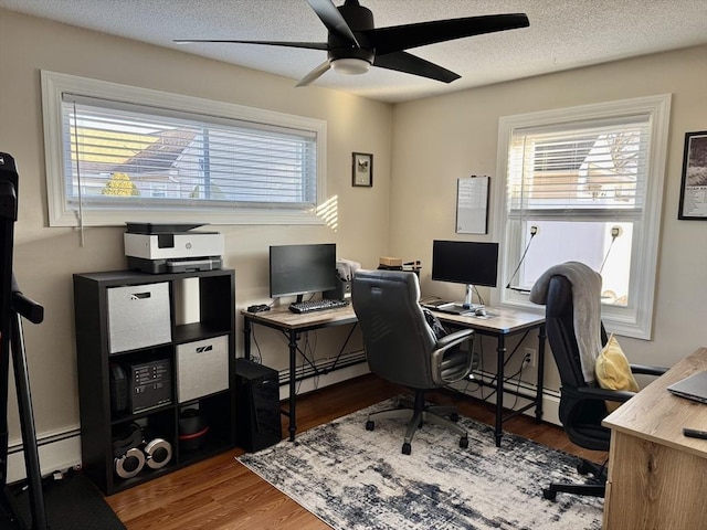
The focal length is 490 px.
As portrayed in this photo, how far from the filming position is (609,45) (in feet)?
8.81

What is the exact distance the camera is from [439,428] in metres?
3.24

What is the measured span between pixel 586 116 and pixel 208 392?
2846 millimetres

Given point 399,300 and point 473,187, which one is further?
point 473,187

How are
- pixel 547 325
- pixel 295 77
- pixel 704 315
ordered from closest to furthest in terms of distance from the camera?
1. pixel 547 325
2. pixel 704 315
3. pixel 295 77

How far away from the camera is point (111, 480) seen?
2.47m

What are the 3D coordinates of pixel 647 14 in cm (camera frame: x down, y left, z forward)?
(-115, -136, 228)

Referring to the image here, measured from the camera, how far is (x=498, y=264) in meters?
3.59

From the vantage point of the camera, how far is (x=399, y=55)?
6.58ft

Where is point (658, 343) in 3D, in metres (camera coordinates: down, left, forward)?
(0.46, -1.79, 2.89)

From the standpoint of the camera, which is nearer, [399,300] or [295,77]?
[399,300]

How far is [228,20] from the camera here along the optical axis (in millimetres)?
2408

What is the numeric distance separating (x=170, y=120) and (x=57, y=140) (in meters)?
0.66

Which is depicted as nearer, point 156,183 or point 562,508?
point 562,508

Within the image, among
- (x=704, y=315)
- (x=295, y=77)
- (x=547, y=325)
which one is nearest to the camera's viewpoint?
(x=547, y=325)

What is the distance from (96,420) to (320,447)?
125cm

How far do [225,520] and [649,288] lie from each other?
263cm

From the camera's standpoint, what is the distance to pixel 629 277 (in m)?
3.01

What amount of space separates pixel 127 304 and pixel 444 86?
8.58 ft

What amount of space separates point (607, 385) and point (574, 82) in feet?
6.45

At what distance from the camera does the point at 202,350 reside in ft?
9.13

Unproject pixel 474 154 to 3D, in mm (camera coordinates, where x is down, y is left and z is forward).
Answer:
(-834, -909, 3713)

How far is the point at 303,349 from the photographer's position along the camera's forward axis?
3.80 m
